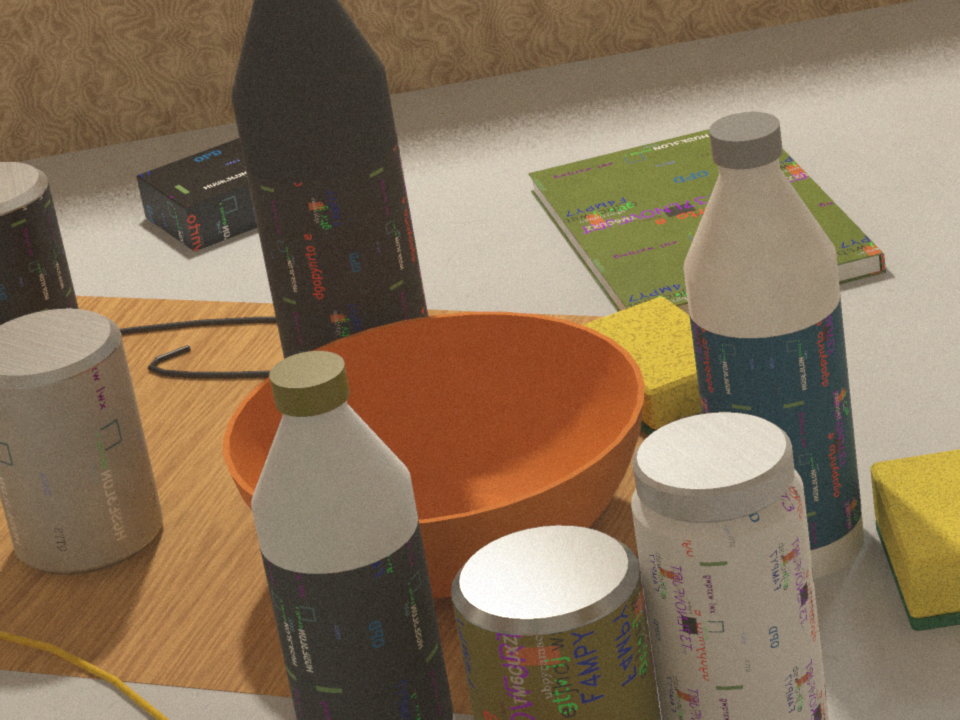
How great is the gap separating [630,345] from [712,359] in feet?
0.65

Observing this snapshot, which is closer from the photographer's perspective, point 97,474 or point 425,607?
point 425,607

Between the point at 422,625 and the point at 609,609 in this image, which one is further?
the point at 422,625

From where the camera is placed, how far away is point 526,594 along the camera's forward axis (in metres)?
1.11

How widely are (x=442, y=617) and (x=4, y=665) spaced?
0.20m

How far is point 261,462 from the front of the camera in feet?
4.45

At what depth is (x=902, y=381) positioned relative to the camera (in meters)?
1.43

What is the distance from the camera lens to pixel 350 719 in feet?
3.85

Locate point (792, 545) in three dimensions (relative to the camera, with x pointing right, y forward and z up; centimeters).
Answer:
(11.9, 109.6, -7.1)

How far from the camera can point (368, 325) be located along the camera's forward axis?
1.42m

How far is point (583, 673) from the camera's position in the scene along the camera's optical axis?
3.608ft

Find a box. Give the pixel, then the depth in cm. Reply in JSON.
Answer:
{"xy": [200, 196], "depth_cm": 168.9}

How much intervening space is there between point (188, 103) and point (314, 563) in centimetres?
76.0

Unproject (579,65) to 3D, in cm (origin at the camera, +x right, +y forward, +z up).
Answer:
(6.4, 185.8, 19.0)

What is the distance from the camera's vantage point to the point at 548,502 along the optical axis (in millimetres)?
1252

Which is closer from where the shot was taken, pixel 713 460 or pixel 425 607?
pixel 713 460

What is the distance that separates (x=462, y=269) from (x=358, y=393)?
22.9cm

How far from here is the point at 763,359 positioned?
123.6cm
